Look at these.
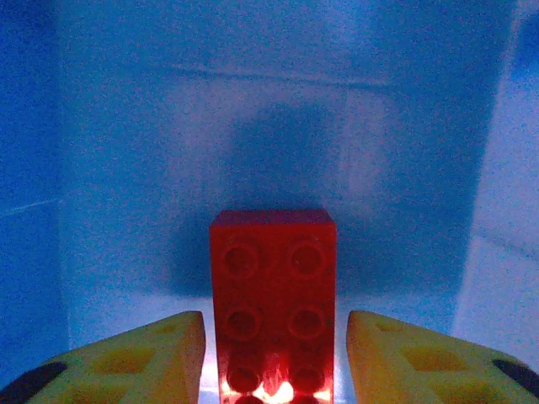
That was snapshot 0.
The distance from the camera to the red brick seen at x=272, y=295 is 8.2 cm.
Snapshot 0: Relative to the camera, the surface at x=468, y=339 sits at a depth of 10.7 cm.
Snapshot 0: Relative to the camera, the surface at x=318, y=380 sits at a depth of 8.4 cm.
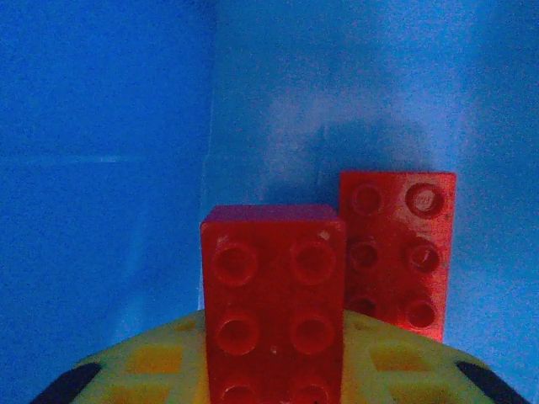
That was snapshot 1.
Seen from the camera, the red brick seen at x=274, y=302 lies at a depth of 7.1 cm.
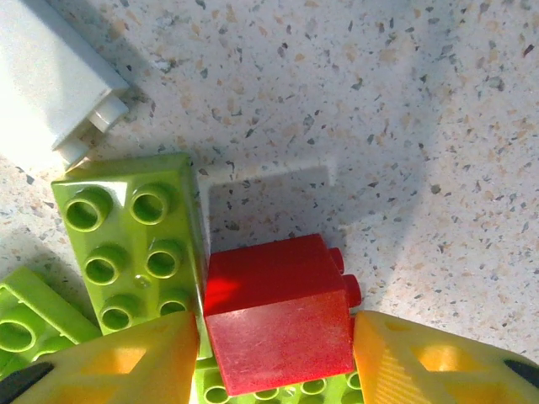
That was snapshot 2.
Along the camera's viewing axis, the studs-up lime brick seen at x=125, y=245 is 8.9 cm out.
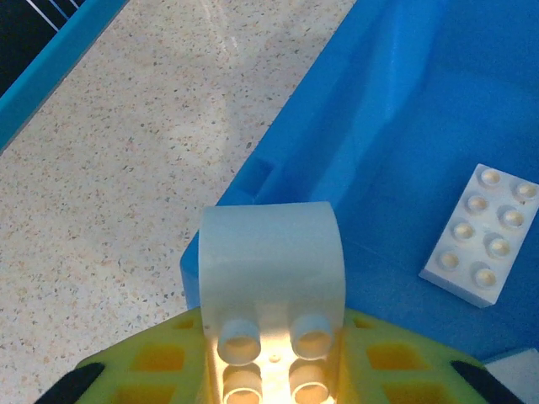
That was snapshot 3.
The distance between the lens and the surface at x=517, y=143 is 18.1 cm.
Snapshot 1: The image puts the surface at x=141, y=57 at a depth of 8.0 cm.
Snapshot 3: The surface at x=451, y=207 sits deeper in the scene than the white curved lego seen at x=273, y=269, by 11.0 cm.
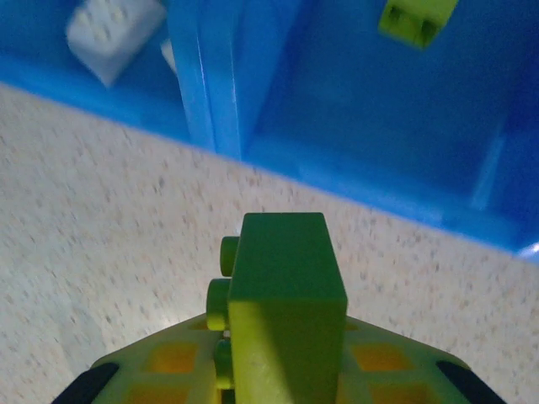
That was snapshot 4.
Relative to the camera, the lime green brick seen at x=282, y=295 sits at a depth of 6.2 cm.
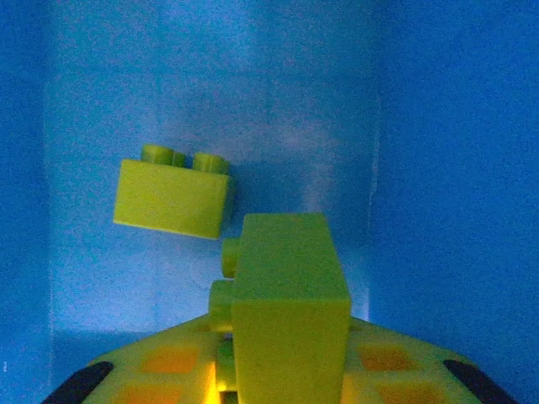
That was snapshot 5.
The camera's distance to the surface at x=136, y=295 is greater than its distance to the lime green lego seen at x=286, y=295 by 7.0 cm.
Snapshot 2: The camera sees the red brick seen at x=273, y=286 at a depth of 9.2 cm.
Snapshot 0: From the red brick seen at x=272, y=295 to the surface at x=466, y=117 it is 7.3 cm.
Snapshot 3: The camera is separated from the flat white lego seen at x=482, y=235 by 15.4 cm.
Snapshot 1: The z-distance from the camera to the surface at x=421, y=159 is 10.7 cm.
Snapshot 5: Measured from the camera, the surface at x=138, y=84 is 12.2 cm away.
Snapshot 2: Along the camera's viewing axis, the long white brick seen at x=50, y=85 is 7.6 cm out.
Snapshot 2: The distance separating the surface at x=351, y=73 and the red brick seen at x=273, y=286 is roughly 6.5 cm.
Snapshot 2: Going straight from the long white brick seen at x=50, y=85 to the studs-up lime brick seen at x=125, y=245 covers 4.3 cm.
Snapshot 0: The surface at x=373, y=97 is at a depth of 9.2 cm.
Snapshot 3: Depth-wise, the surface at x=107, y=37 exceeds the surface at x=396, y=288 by 16.0 cm.
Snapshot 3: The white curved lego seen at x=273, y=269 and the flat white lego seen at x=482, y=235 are 12.9 cm apart.
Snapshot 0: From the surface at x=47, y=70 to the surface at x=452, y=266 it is 13.0 cm.
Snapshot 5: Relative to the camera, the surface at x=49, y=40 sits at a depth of 11.8 cm.
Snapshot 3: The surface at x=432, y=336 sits 16.1 cm from the camera.
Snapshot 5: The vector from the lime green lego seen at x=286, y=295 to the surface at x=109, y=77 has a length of 10.9 cm.
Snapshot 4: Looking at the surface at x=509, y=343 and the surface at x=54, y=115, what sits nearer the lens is the surface at x=509, y=343.
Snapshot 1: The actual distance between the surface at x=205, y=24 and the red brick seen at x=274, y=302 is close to 9.1 cm.
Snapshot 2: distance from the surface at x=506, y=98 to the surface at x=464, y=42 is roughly 2.4 cm
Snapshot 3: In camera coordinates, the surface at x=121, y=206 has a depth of 24.4 cm.
